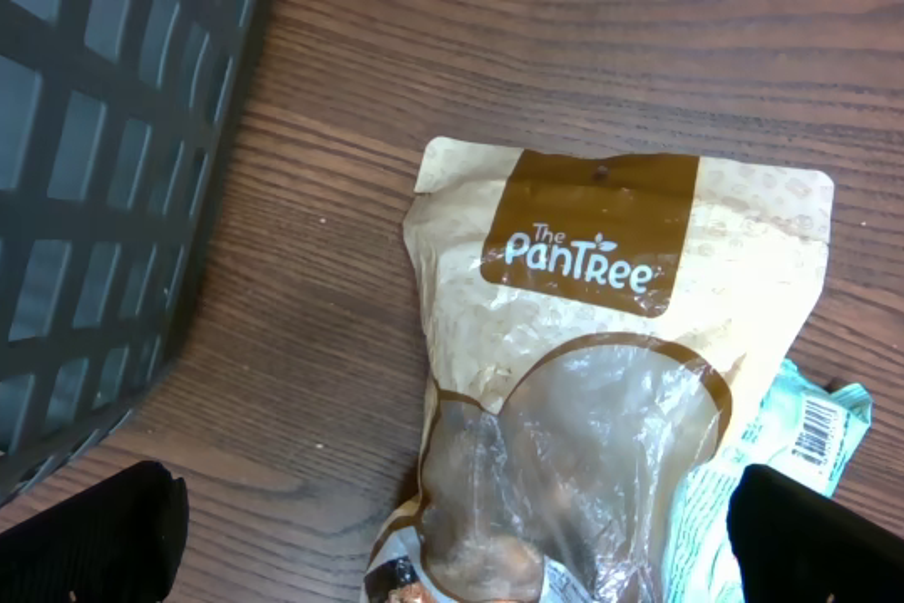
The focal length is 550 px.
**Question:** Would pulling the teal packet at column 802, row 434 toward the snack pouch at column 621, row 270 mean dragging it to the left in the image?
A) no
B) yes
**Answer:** B) yes

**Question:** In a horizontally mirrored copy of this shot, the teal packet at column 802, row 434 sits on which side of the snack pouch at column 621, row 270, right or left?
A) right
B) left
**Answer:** B) left

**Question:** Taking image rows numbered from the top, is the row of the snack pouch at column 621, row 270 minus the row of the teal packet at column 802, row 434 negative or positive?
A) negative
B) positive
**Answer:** A) negative

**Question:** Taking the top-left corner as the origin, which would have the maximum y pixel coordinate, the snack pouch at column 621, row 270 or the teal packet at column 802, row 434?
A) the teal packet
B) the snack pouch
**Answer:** A) the teal packet

